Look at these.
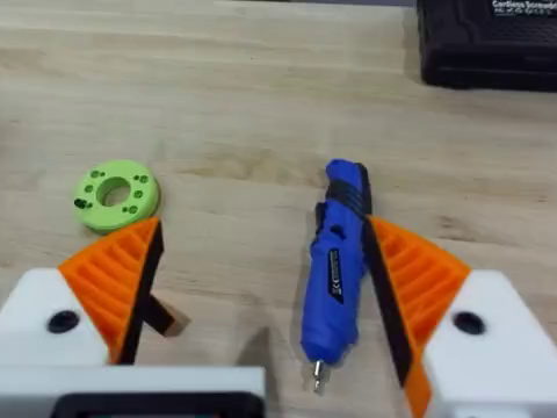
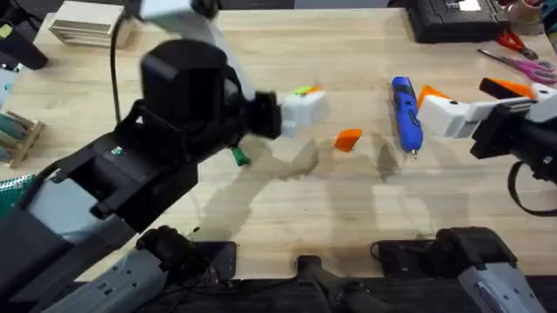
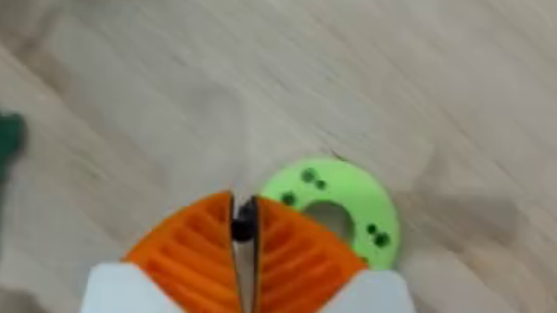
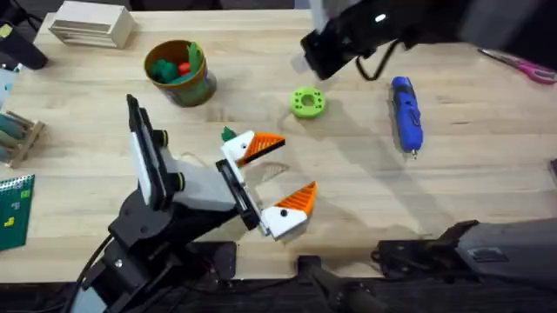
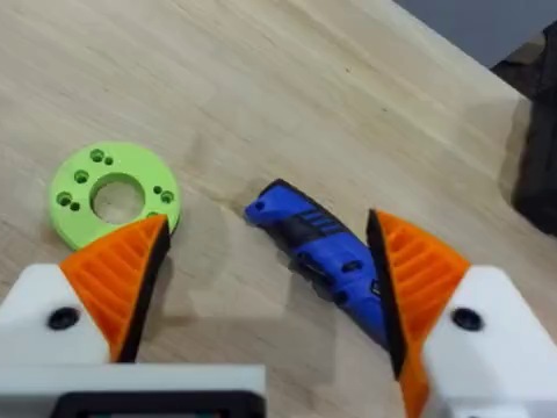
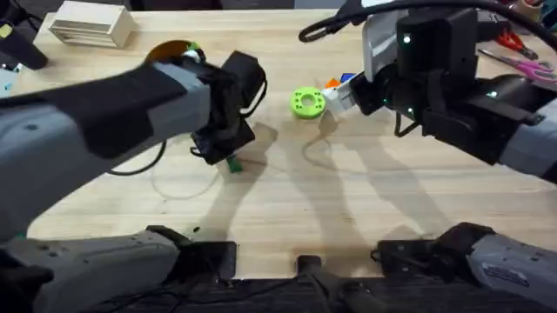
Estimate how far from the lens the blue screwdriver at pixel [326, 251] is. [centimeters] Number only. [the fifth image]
32.5

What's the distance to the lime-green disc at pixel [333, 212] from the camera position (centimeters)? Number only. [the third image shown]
37.4

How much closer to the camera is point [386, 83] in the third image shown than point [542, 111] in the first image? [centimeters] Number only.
12.6

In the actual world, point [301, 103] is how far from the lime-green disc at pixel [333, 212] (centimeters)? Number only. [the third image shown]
7.4

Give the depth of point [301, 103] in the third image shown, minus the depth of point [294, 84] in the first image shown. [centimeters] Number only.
-16.3

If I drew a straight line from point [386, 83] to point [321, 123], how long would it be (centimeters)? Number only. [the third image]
4.9

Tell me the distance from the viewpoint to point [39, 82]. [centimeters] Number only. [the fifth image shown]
31.5

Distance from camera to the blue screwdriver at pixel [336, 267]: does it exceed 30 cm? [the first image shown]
Yep

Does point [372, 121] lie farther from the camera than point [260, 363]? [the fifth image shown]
Yep

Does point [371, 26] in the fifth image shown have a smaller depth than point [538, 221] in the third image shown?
Nope

